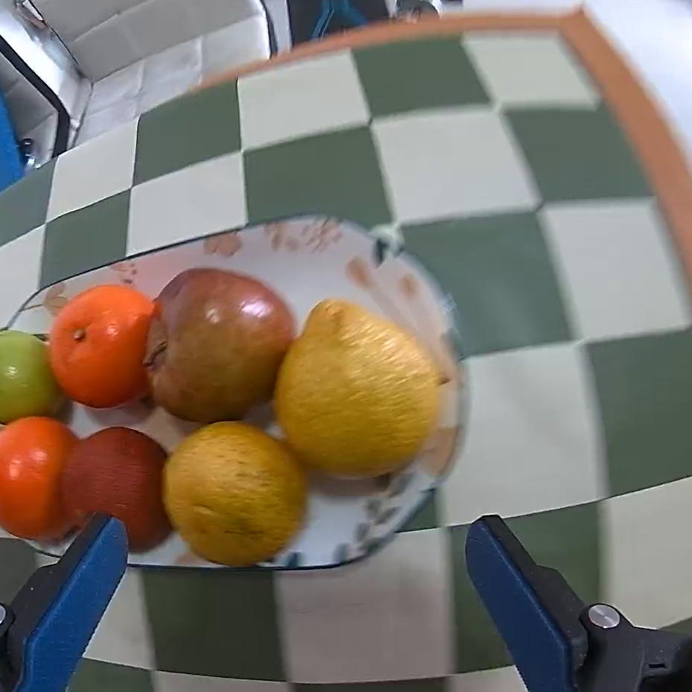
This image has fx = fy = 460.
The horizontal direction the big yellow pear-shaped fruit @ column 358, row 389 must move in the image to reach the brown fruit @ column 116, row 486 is left.
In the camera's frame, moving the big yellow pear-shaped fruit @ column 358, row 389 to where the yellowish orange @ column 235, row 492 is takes 0.04 m to the left, 0.04 m down and 0.01 m forward.
